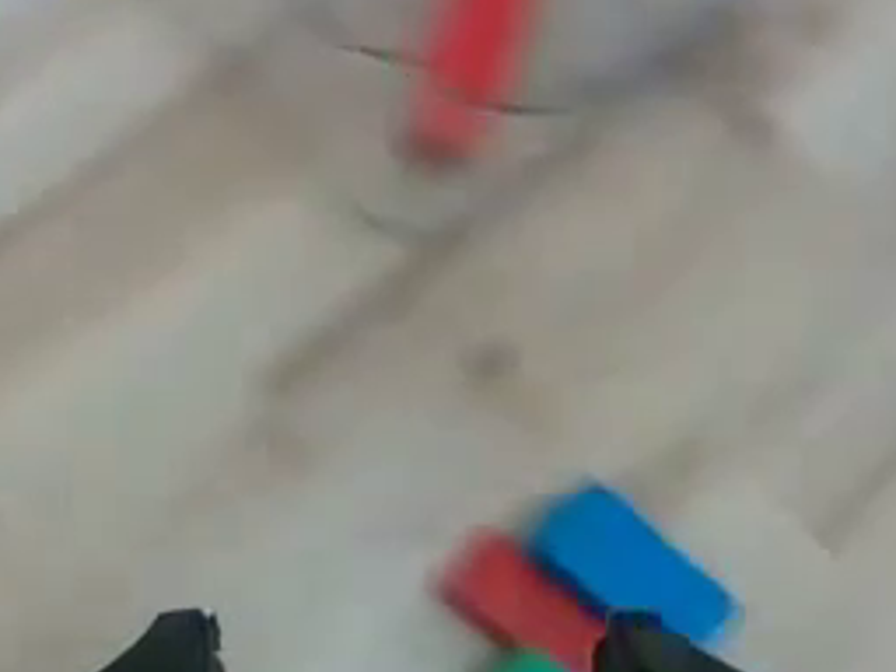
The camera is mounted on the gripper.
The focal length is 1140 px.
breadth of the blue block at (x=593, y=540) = 3.0 cm
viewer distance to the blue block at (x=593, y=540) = 34.9 cm
